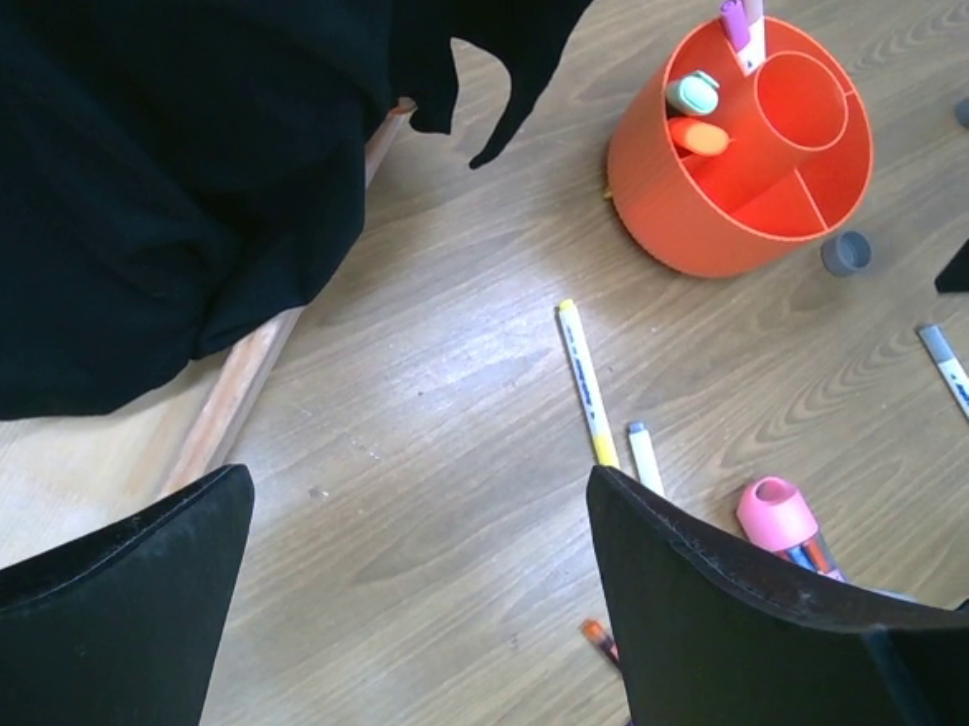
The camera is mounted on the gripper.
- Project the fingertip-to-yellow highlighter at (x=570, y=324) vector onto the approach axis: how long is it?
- The yellow highlighter at (x=570, y=324): 9.3 inches.
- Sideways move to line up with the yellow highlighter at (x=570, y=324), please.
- Just about 3.6 inches right.
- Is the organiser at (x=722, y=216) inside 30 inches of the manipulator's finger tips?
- yes
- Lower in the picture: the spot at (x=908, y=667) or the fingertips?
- The spot at (x=908, y=667) is lower in the picture.
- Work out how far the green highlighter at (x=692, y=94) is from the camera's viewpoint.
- The camera is 13.5 inches from the green highlighter at (x=692, y=94).
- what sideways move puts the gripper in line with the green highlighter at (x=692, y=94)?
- About 5.5 inches right.
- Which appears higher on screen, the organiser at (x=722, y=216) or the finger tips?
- In the photo, the organiser at (x=722, y=216) appears higher than the finger tips.
